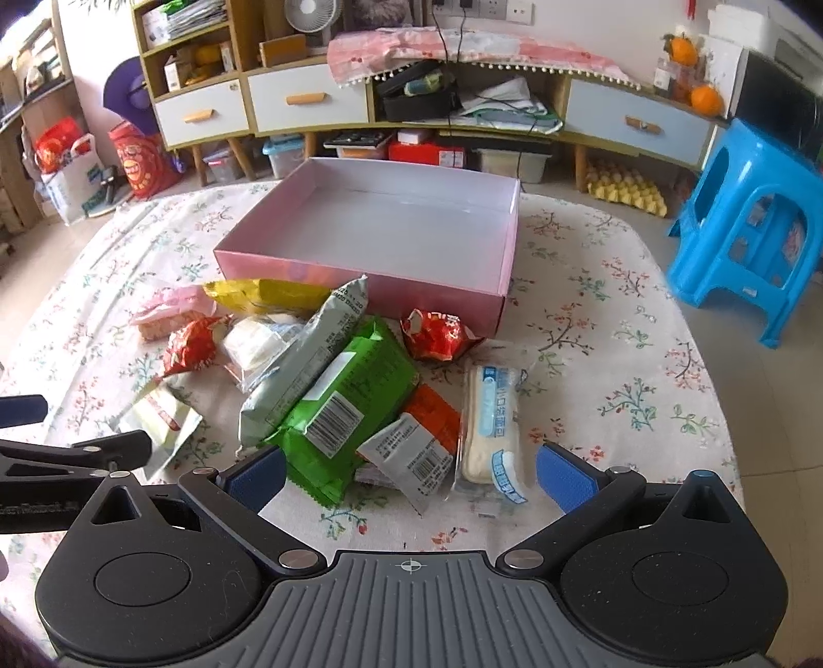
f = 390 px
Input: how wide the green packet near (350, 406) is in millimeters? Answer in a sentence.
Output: The physical width of the green packet near (350, 406) comes out to 48 millimeters.
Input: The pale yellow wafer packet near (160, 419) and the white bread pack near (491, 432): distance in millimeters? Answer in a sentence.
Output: A string stretched from the pale yellow wafer packet near (160, 419) to the white bread pack would measure 253 millimeters.
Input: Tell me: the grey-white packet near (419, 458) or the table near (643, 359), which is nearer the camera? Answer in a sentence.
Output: Between the grey-white packet near (419, 458) and the table, the one that comes first in depth is the grey-white packet.
